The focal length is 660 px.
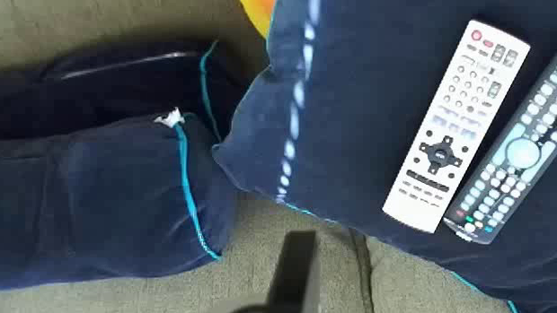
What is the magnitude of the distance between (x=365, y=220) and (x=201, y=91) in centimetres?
27.7

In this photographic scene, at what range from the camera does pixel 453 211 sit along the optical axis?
56.1cm

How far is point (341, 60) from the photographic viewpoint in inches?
21.69

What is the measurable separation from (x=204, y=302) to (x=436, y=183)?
0.329 metres

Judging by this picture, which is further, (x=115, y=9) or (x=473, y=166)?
(x=115, y=9)

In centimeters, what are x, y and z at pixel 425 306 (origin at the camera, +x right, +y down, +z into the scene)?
(16.5, 16.9, 72.1)

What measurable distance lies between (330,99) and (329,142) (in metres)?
0.041

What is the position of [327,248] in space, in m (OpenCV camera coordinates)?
(0.059, 0.111, 0.787)

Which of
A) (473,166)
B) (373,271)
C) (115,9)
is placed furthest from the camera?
(115,9)

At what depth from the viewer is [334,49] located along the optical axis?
55.1 cm

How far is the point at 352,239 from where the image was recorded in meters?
0.811

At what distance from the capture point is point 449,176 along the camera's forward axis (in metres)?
0.548

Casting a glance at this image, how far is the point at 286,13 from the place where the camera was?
1.927 ft

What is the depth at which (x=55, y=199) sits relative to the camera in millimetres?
687

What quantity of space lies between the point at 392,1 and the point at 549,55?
0.132 metres

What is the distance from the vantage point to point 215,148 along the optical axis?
688mm

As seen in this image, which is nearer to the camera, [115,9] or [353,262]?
[353,262]
